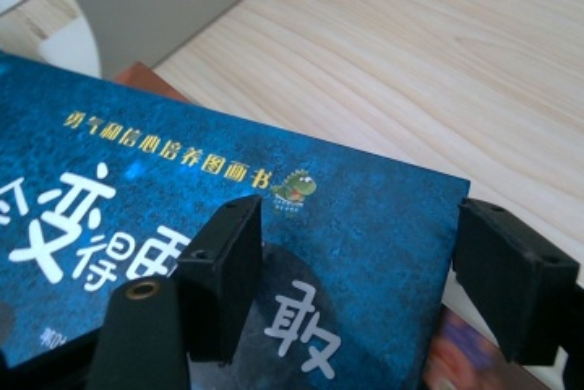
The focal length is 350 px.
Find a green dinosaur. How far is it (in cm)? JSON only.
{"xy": [299, 186], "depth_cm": 10.4}
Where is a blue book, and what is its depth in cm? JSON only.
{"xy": [115, 164], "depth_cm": 11.2}
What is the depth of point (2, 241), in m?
0.100
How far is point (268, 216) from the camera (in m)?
0.100
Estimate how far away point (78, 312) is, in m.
0.090
